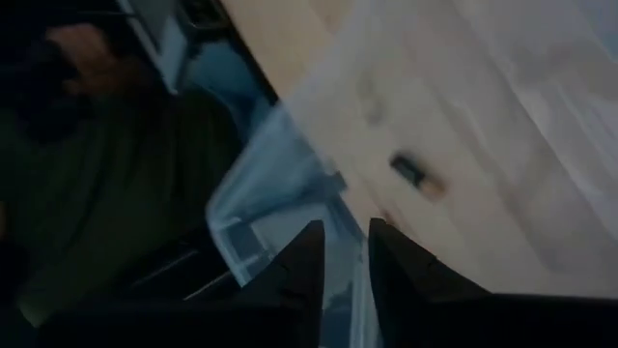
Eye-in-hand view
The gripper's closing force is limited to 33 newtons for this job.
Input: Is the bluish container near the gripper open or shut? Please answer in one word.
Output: Open
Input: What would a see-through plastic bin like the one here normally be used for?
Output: Holding or sorting items
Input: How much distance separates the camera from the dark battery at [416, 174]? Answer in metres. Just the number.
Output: 0.264
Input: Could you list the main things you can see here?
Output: A pale surface with a small dark-and-tan cylinder and other small items, a bluish translucent container, and dark gripper fingers.
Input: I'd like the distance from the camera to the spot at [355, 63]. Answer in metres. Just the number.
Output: 0.270
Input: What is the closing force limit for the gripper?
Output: 33 newtons
